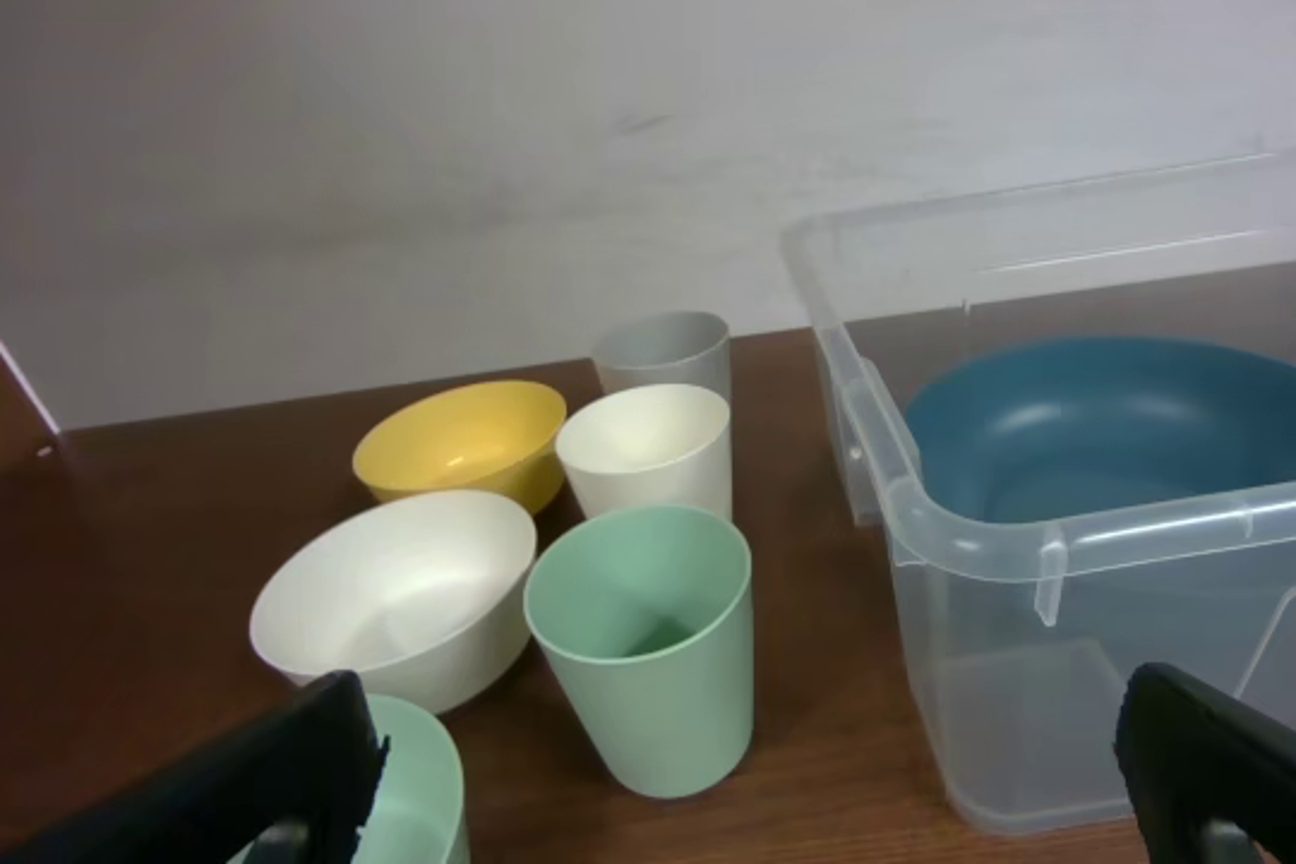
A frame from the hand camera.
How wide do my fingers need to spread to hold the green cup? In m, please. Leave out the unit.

0.065

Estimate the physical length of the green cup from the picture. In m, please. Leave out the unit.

0.097

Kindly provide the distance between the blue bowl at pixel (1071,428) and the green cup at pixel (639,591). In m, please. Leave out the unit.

0.250

